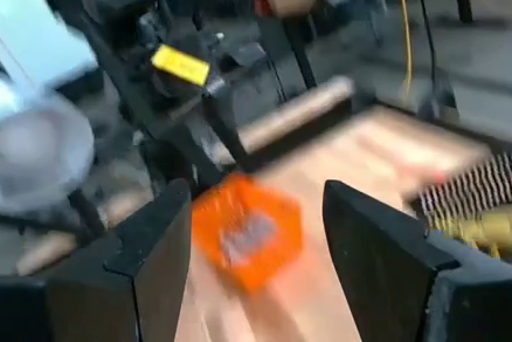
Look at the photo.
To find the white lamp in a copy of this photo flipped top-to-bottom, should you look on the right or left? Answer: left
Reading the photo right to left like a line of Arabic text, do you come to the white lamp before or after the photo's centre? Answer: after
